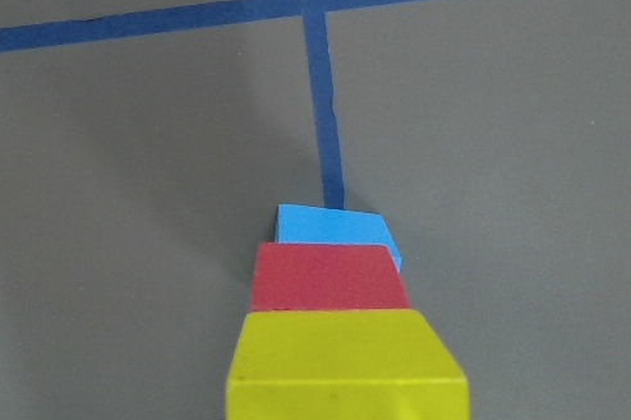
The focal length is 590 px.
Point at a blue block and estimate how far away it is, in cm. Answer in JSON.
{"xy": [302, 225], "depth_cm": 25.4}
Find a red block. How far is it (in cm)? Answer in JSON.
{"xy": [299, 276], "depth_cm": 19.4}
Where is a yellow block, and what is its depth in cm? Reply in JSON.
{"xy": [355, 369], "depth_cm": 13.3}
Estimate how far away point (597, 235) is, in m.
0.281
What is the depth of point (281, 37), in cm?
25.8
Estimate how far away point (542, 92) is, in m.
0.266
